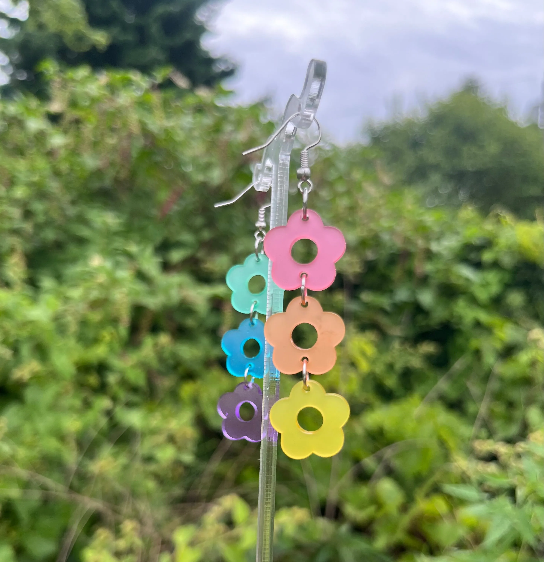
Input: Determine whether the purple flower charm located at <233, 412> is wider than 3 cm. (Y/N)
Output: N
Input: Can you estimate how wide the acrylic flower shape located at <314, 267> actually is? Answer in cm. Digits only.
Output: 2.0
Input: Can you estimate how long the dangle earring located at <311, 316> is? Answer in cm. Digits only.
Output: 8.3
